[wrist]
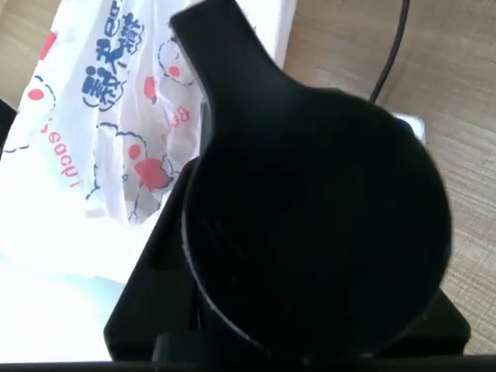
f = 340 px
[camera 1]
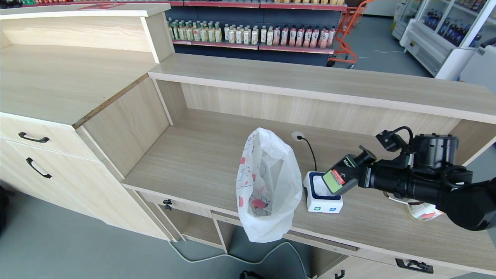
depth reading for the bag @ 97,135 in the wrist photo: 35.1 centimeters
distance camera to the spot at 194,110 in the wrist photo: 35.9 centimeters
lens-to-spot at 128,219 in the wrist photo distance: 36.2 centimeters
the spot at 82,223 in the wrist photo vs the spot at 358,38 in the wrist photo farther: the spot at 82,223 in the wrist photo
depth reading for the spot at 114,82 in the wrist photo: 34.9 centimeters
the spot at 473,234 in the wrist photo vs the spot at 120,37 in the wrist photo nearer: the spot at 473,234 in the wrist photo
